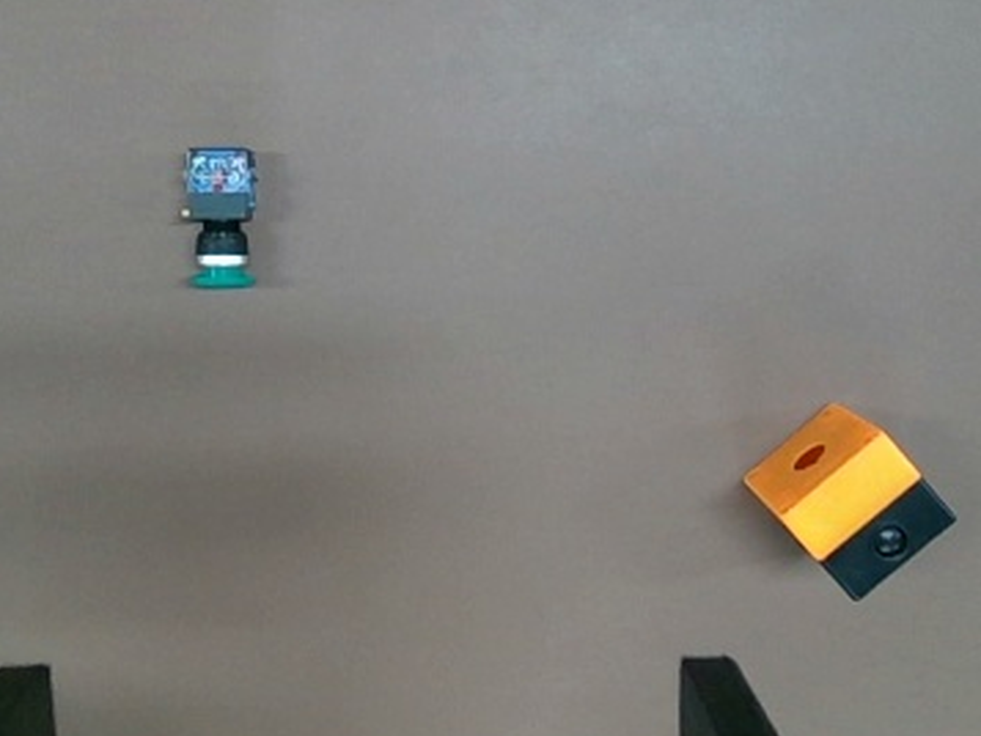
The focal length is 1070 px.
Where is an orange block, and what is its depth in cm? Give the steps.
Position in the image: (836, 473)
Endpoints: (784, 520), (884, 434)
Apparent size = √((884 - 784)² + (520 - 434)²) = 132 px
True size ≈ 7.0 cm
Depth = focal length × true size / apparent size = 1070 × 7.0 / 132 = 56.7 cm
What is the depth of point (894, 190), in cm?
62.0
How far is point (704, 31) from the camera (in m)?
0.609
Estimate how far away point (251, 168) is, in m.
0.598
